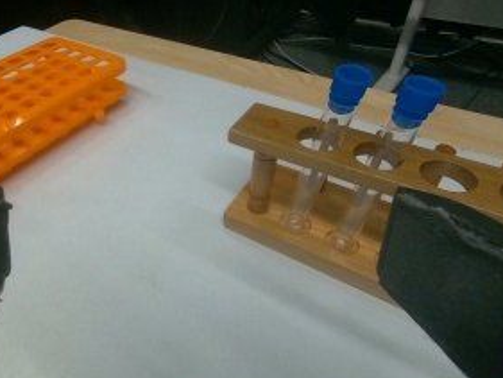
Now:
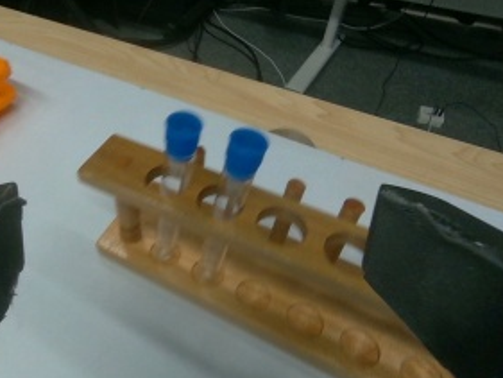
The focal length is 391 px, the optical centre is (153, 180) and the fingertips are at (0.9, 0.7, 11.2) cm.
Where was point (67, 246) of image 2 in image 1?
[192, 219]
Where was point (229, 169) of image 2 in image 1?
[396, 117]
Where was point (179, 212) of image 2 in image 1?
[337, 163]
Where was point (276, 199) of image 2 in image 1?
[436, 155]
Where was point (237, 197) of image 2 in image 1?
[398, 151]
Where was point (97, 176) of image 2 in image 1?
[248, 134]
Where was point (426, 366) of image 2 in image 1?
out of view
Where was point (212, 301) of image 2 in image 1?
[350, 267]
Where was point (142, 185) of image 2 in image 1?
[294, 141]
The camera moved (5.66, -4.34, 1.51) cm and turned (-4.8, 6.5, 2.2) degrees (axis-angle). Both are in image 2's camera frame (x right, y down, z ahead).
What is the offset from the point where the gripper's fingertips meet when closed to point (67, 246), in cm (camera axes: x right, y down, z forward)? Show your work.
Match in image 1: (192, 219)
Lens distortion: small
With the camera's turn undone = (192, 219) rotated by (4.8, -6.5, -2.2) degrees = (148, 185)
Disparity in x = 148 − 67 = 81 px
Pixels from centre = 148 − 153 = -5 px
Depth = (focal length × move right − pixels from centre × move ahead) / disparity = (391 × 5.66 − (-5) × 1.51) / 81 = (2213.06 − (-7.55)) / 81 = 2220.61 / 81 = 27.4 cm
Right of the camera = (x − centre x) × depth / focal length = (67 − 153) × 27.4 / 391 = -6.0 cm
Down from the camera = (y − centre y) × depth / focal length = (246 − 180) × 27.4 / 391 = 4.6 cm
Offset = (right, down, depth) − fingertips = (-6.0, 4.6, 27.4) − (0.9, 0.7, 11.2) = (-6.9, 3.9, 16.2) cm
Between the fingers? no
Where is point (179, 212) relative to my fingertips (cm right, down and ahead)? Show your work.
Match in image 1: (337, 163)
Lens distortion: small
With the camera's turn undone = (337, 163) rotated by (4.8, -6.5, -2.2) degrees = (285, 125)
Disparity in x = 285 − 179 = 106 px
Pixels from centre = 285 − 153 = 132 px
Depth = (focal length × move right − pixels from centre × move ahead) / disparity = (391 × 5.66 − 132 × 1.51) / 106 = (2213.06 − 199.32) / 106 = 2013.74 / 106 = 19.0 cm
Right of the camera = (x − centre x) × depth / focal length = (179 − 153) × 19.0 / 391 = 1.3 cm
Down from the camera = (y − centre y) × depth / focal length = (212 − 180) × 19.0 / 391 = 1.6 cm
Offset = (right, down, depth) − fingertips = (1.3, 1.6, 19.0) − (0.9, 0.7, 11.2) = (0.4, 0.9, 7.8) cm
Between the fingers? no
